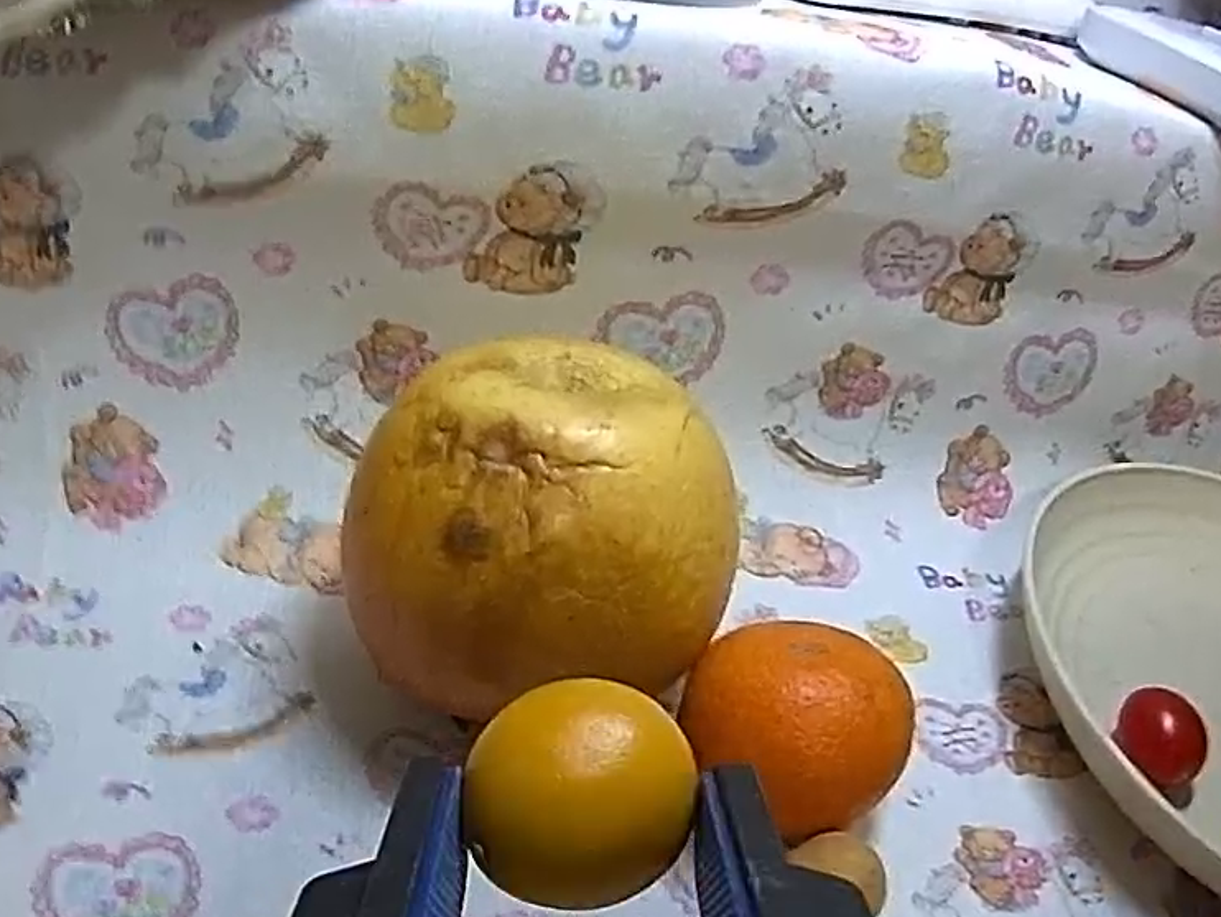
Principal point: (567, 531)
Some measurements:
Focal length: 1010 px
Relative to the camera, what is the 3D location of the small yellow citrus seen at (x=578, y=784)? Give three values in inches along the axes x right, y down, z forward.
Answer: 0.0, 1.2, 4.5
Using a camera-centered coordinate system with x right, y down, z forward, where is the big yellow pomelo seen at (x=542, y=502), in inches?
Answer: -0.2, -0.2, 7.4
